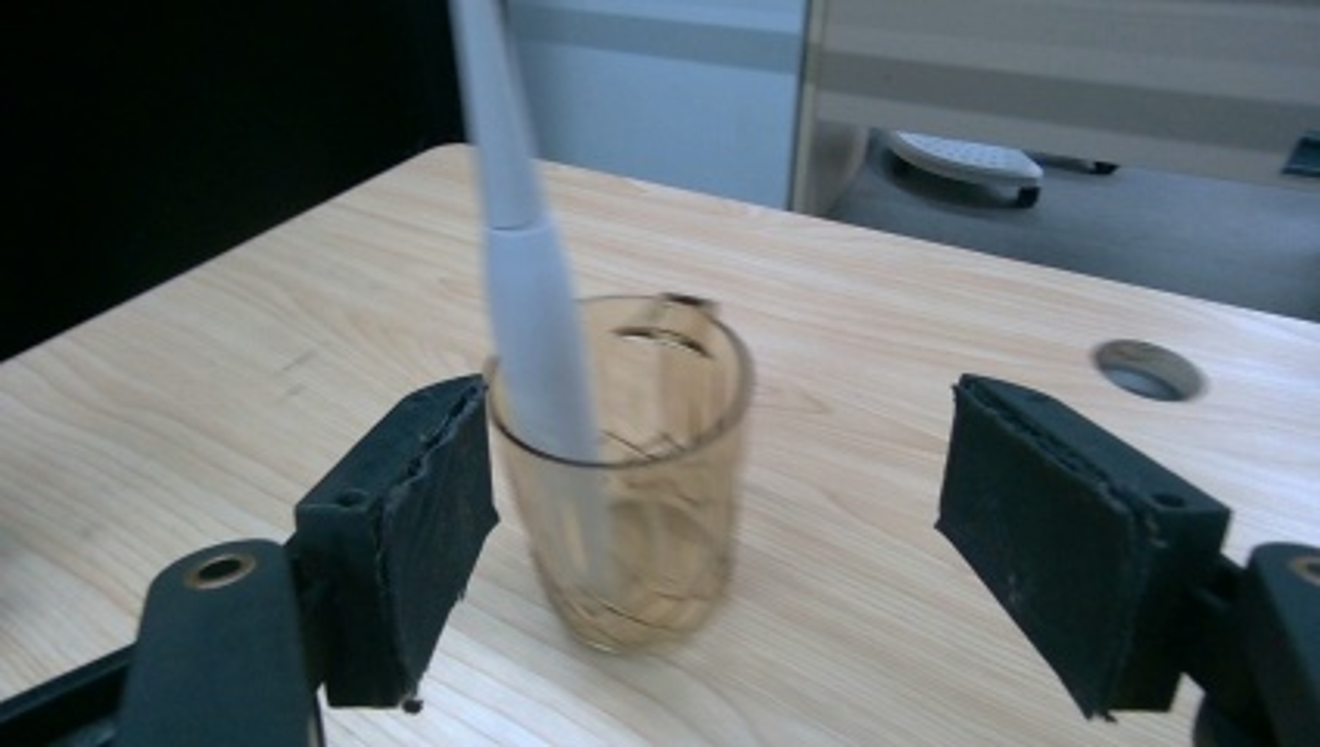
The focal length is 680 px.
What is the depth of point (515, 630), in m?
0.242
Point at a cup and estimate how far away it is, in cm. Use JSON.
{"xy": [633, 583], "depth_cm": 20.9}
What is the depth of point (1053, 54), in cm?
112.9
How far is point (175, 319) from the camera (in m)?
0.401
